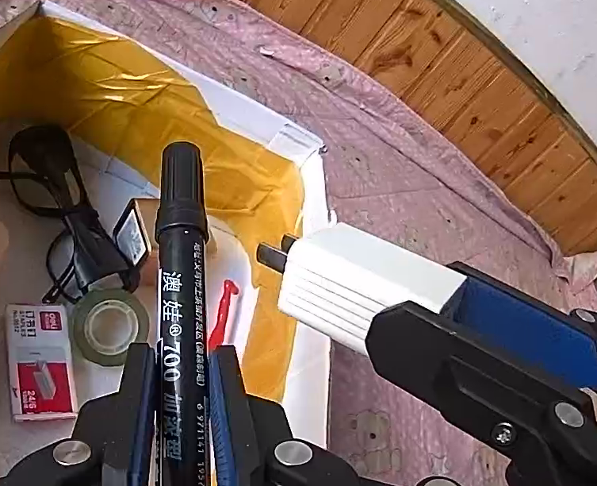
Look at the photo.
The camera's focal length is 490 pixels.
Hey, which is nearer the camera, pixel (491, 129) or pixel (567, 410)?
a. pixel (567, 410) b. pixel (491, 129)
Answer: a
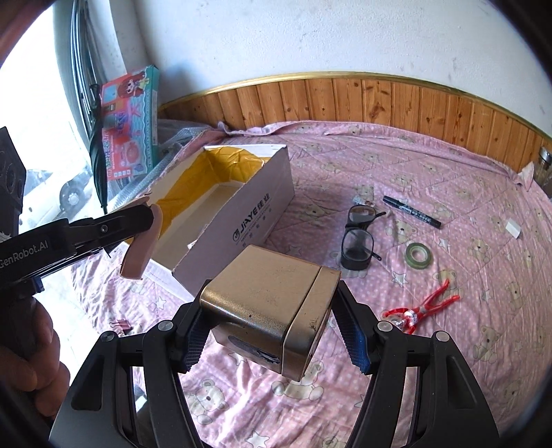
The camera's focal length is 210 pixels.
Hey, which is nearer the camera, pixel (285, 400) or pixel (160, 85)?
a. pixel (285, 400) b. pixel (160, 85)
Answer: a
